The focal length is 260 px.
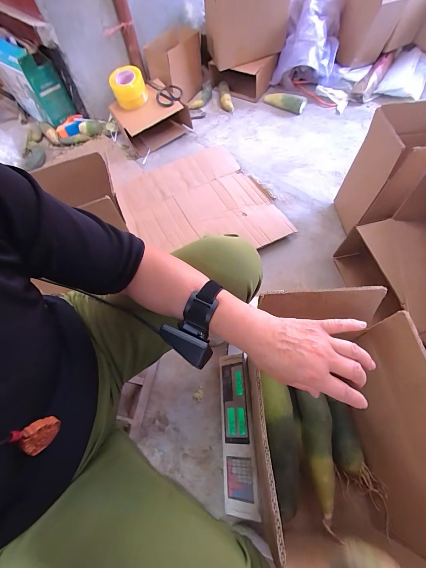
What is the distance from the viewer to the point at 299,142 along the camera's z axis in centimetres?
125.1

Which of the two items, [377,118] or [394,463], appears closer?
[394,463]

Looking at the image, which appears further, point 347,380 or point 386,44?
point 386,44

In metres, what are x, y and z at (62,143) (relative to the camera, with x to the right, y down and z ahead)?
(-0.782, -0.727, 1.360)

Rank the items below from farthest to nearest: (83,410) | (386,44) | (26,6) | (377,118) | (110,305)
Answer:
(386,44), (26,6), (377,118), (110,305), (83,410)

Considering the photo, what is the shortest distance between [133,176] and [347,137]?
101.7 cm

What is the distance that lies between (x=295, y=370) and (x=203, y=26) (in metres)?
1.88

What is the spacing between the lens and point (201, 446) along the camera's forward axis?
2.170 feet

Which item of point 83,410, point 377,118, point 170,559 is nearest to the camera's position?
point 170,559

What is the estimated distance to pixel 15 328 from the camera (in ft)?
0.74

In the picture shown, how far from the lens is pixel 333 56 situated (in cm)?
119.7

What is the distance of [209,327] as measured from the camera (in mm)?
321

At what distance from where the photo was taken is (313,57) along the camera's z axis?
4.067 feet

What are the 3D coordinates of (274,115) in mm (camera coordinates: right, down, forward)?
(327, -894, 1390)

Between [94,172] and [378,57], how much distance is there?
1.58m

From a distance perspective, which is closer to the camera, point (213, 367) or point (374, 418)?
point (374, 418)

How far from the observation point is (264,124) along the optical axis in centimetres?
133.9

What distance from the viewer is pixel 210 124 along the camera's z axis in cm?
134.4

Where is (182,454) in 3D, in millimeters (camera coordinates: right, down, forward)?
(-77, 427, 654)

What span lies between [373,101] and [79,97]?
148.2 centimetres

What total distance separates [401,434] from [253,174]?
102.3cm

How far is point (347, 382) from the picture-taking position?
0.29 m

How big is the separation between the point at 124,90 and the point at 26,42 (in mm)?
523
